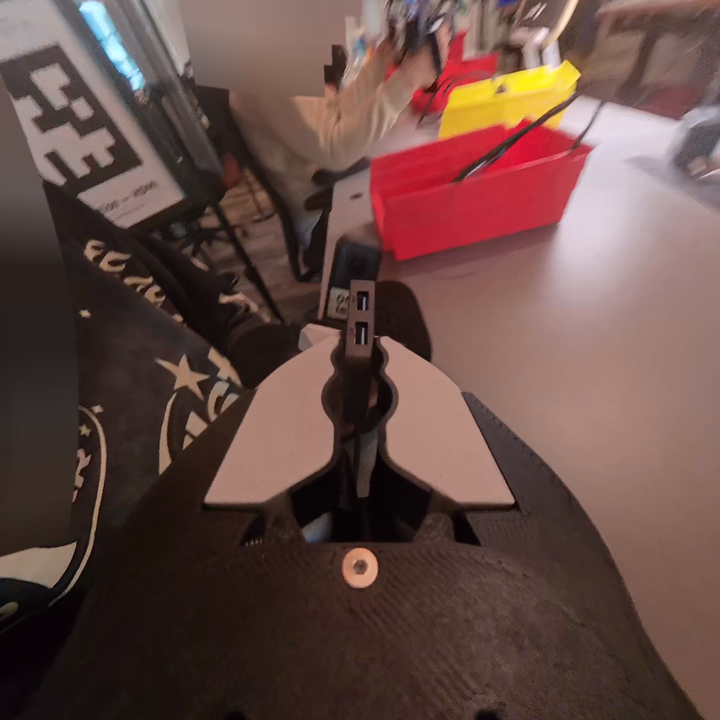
[INFO] measured distance the smooth grey table at <545, 370> to the switch at <361, 326> (cm): 25.8
[INFO] lens-to-smooth grey table at <545, 370> distance (cm): 31.0
[INFO] farther object (the switch at <361, 326> | the yellow bin at <506, 97>): yellow bin
[INFO] straight-line distance the yellow bin at <506, 97> to the red bin at <467, 202> (cm): 49.4
[INFO] camera depth of the red bin at <467, 202> (cm): 42.8
[INFO] depth reading for the spot at pixel <440, 588> (cm): 4.8
[INFO] the spot at pixel <599, 304> camera distance (cm): 35.3
